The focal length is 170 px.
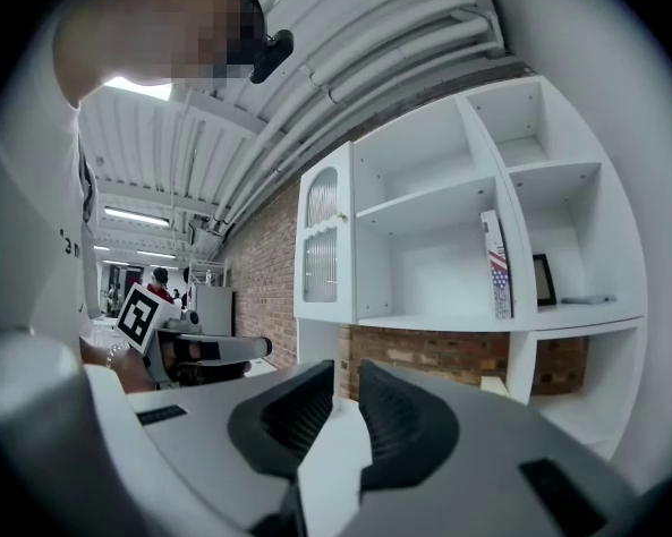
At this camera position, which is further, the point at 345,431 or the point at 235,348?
the point at 345,431

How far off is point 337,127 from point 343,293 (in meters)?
1.238

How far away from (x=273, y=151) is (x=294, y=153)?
17.0 cm

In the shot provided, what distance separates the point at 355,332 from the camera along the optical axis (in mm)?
805

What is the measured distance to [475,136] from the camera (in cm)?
32.3

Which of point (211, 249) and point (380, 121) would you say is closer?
point (380, 121)

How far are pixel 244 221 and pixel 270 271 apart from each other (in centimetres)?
140.5

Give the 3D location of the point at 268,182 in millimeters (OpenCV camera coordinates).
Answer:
(-681, -854, 1572)

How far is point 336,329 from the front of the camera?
774 mm

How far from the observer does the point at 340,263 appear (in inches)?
19.73

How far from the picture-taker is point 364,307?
19.11 inches

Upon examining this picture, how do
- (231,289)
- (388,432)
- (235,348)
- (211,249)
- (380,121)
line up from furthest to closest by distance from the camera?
(211,249) > (231,289) > (380,121) > (235,348) > (388,432)

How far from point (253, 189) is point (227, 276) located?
5.676ft

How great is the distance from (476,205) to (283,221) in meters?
1.407

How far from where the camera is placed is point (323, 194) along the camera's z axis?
24.57 inches

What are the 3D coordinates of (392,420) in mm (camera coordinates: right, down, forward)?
(28, 77, 66)

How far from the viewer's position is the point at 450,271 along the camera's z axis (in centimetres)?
49.9

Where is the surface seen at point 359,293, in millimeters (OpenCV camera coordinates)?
(67, 72, 477)

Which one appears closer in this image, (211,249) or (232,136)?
(232,136)

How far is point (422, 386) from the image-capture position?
66mm

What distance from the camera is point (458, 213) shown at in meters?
0.431

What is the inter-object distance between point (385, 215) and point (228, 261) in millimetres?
3114

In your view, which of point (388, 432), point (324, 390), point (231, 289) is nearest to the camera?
point (388, 432)
